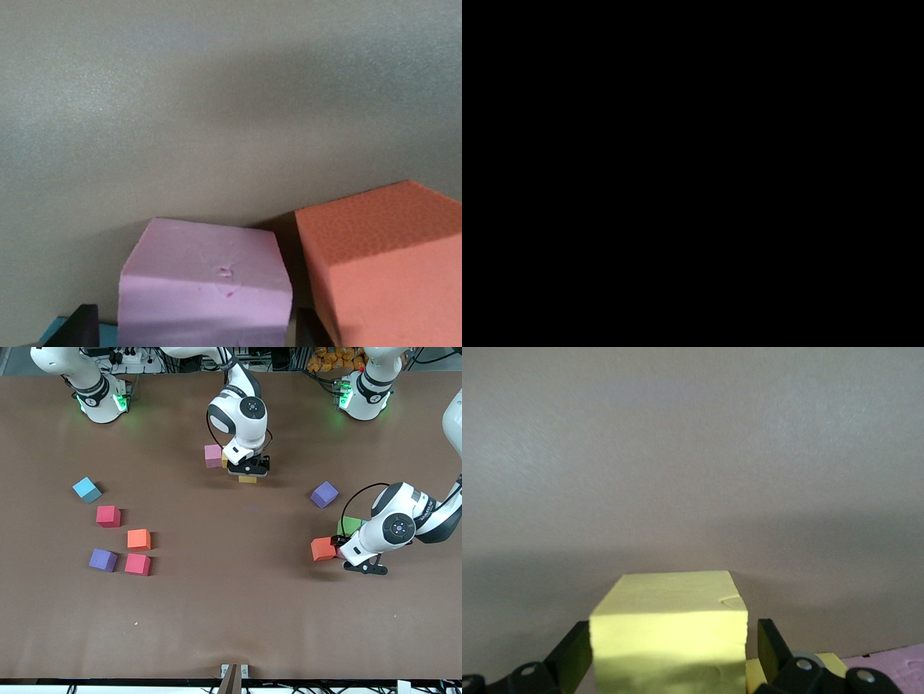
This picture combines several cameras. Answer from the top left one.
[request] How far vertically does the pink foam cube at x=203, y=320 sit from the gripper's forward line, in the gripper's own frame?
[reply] 2.0 centimeters up
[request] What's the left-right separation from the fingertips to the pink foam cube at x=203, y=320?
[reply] 0.5 centimeters right
